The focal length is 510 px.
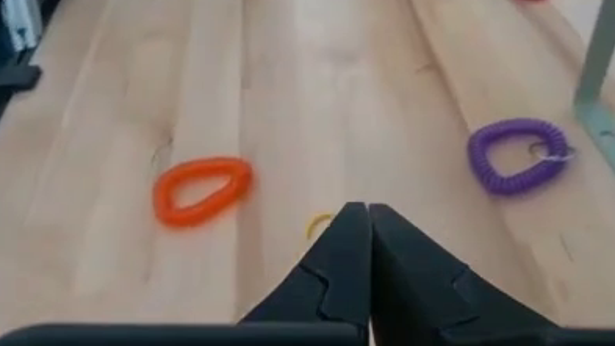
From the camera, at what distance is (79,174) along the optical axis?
1.117 feet

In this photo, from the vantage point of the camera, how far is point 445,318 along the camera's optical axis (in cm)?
6.1

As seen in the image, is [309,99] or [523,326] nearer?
[523,326]

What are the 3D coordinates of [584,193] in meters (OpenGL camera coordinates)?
(0.139, -0.010, -0.249)

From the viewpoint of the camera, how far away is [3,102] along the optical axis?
0.416m

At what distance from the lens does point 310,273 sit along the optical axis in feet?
0.241

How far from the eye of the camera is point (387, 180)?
282mm

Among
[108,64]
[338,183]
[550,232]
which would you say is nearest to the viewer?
[550,232]

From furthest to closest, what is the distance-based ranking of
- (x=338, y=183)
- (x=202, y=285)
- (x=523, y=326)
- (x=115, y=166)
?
(x=115, y=166) → (x=338, y=183) → (x=202, y=285) → (x=523, y=326)

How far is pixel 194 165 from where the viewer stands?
313 mm

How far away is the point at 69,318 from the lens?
0.271 meters

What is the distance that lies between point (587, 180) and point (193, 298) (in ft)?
0.685

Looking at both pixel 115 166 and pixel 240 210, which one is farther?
pixel 115 166

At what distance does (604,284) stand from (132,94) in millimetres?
329

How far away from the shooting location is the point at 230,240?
0.280 meters

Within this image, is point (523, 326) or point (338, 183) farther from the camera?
point (338, 183)

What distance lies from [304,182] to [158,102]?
0.144 meters

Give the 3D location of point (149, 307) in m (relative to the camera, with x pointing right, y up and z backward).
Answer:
(-0.080, -0.068, -0.264)

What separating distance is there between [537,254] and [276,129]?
0.171m

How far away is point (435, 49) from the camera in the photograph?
13.53 inches

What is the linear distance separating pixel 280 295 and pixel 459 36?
0.320 metres

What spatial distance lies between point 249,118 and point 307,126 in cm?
4.2

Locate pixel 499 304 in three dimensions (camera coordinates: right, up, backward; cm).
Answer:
(2.4, -1.6, -6.4)
